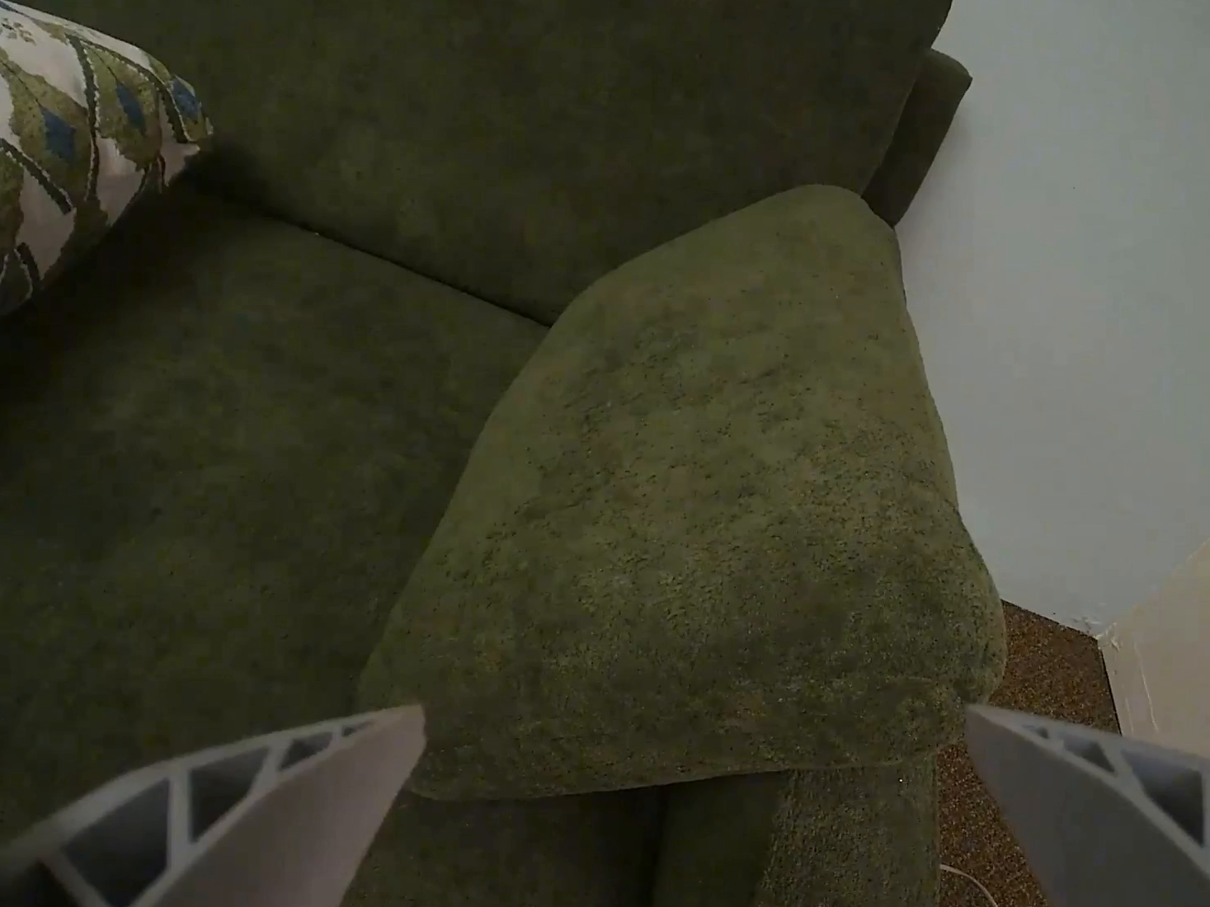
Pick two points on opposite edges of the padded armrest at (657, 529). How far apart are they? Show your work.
Actual size ≈ 27.1 cm
Edge pixels: (397, 603), (945, 448)
Apparent size = √((945 - 397)² + (603 - 448)²) = 569 px
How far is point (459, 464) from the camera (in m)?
0.576
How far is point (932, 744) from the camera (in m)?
0.308
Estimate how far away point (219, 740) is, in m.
0.389
